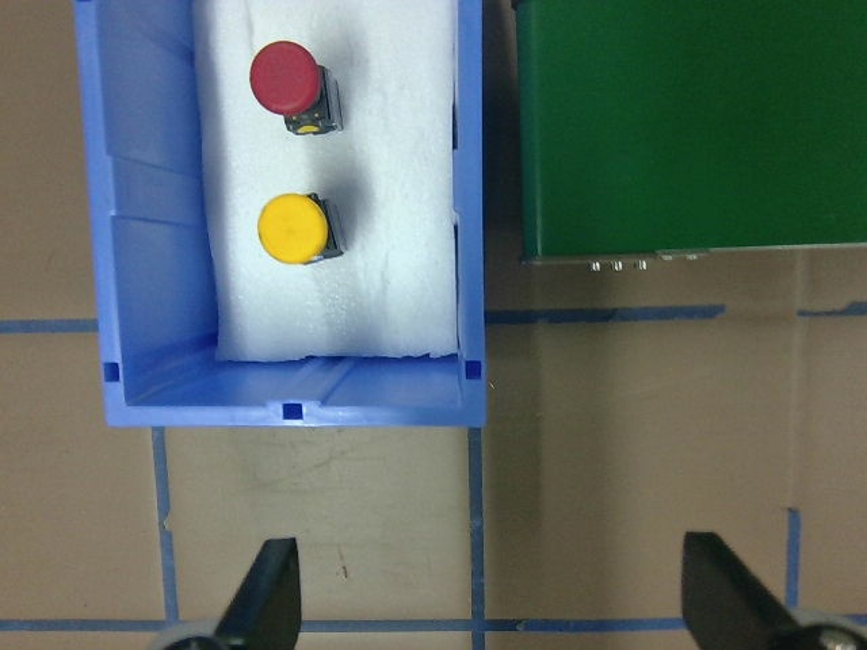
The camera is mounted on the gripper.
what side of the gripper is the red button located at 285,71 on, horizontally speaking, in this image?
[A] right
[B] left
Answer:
[B]
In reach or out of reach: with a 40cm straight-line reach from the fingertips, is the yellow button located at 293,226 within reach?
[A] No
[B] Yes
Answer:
[B]
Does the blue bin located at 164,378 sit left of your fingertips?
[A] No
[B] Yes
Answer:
[B]
